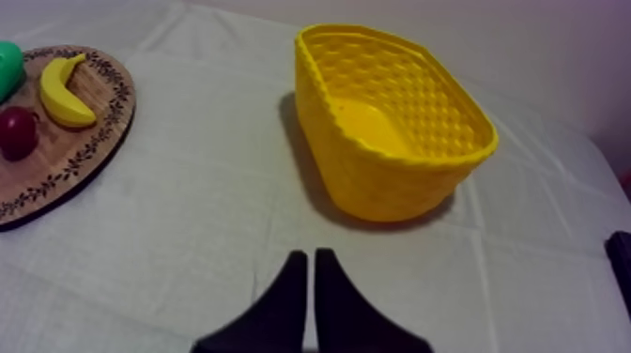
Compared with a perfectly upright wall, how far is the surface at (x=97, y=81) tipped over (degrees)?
About 81°
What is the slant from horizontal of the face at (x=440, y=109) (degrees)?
About 80°
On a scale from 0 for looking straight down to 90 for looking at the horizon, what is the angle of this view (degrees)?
About 45°
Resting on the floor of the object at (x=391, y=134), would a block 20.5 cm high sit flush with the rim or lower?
Nope
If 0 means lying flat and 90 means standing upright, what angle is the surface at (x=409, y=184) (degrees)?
About 84°
